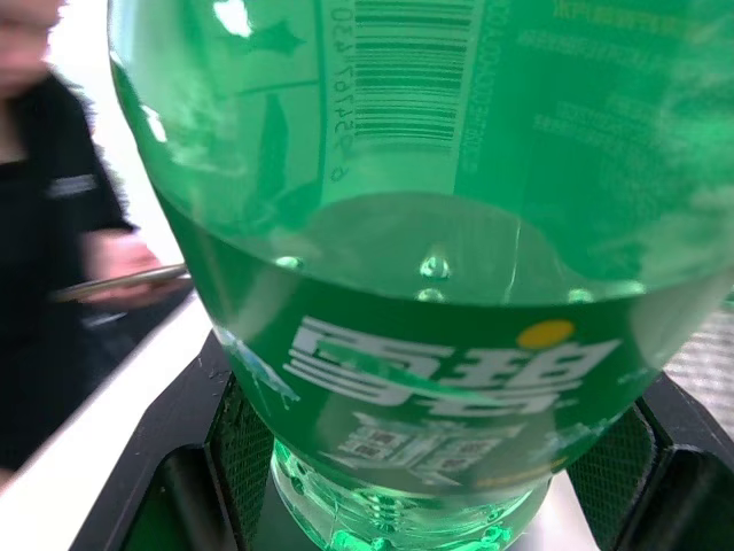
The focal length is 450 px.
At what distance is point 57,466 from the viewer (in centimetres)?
27.5

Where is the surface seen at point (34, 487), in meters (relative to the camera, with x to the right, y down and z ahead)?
(-0.195, 0.124, 0.262)

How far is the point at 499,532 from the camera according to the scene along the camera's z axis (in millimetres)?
93

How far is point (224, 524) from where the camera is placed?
0.064m

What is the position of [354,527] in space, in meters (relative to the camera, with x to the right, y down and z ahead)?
(-0.002, 0.044, 0.080)

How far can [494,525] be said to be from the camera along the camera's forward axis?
91 mm

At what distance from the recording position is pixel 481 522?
8.8cm

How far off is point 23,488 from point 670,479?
32.9 cm

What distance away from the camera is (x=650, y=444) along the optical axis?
0.198 ft

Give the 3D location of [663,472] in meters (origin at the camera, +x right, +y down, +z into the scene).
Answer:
(0.039, 0.026, 0.059)

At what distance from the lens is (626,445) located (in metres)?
0.065

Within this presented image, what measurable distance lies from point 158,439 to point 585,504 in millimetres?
68

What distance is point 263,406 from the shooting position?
60 millimetres

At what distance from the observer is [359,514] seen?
3.02 inches
